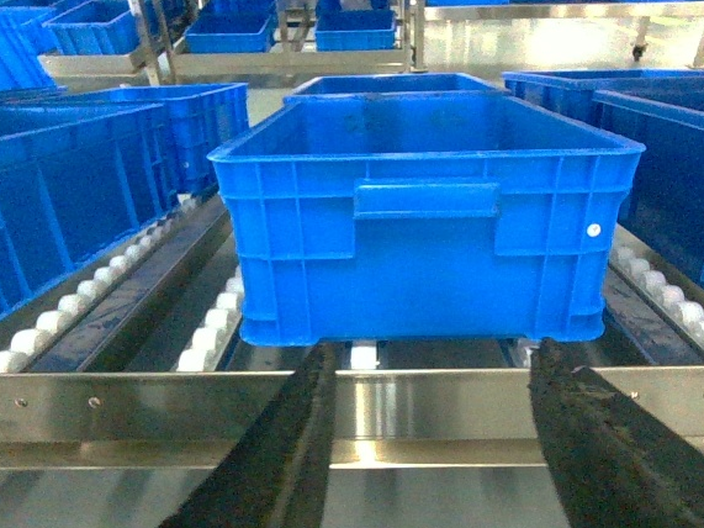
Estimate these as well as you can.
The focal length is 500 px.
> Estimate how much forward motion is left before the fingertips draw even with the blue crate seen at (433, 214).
about 25.3 centimeters
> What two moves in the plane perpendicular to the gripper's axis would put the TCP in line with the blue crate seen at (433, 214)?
right: 3.1 centimeters, then down: 6.7 centimeters
